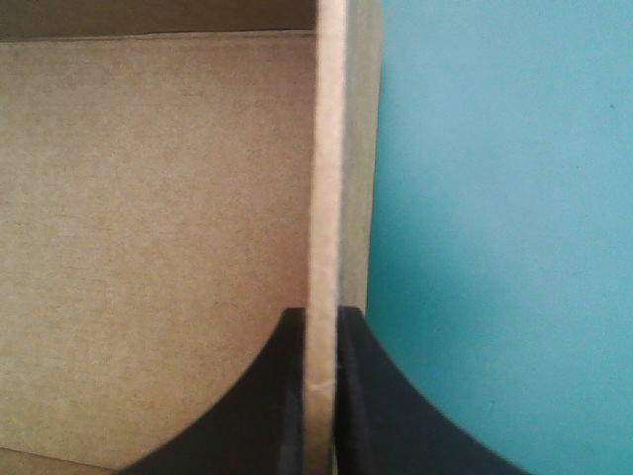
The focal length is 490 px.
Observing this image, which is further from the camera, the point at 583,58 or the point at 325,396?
the point at 583,58

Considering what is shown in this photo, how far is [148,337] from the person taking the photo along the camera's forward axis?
204 millimetres

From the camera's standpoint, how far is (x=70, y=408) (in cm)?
21.1

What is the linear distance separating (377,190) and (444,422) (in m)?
0.137

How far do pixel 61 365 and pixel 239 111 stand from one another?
133 millimetres

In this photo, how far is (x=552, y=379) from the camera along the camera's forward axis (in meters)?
0.189

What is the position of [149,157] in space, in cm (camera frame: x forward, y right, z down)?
(20.3, -6.9, -2.3)

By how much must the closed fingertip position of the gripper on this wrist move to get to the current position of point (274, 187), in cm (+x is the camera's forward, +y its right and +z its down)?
(7.2, -1.8, -4.3)

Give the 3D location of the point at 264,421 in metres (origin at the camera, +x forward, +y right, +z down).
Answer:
(0.072, -0.007, 0.030)

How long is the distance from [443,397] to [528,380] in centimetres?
3.3

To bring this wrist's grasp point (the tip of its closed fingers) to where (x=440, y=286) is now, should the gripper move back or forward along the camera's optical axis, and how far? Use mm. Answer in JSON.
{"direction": "forward", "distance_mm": 77}

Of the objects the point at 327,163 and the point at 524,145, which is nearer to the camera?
the point at 327,163

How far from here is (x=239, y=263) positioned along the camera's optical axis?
0.645 feet

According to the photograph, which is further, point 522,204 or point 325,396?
point 522,204

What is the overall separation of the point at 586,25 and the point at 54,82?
0.218 meters

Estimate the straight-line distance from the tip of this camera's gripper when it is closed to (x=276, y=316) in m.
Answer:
0.074

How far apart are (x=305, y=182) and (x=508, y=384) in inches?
4.41

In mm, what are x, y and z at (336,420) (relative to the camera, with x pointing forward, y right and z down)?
(98, 4, 41)

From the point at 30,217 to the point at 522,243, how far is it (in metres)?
0.206

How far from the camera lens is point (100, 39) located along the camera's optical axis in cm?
20.7

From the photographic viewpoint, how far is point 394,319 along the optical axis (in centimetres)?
20.2

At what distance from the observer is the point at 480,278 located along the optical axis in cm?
19.6

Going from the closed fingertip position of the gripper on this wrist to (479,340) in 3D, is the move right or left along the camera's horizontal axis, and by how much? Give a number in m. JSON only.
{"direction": "right", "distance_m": 0.064}

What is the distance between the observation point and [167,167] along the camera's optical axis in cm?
20.2

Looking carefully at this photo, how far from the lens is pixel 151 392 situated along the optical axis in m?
0.204
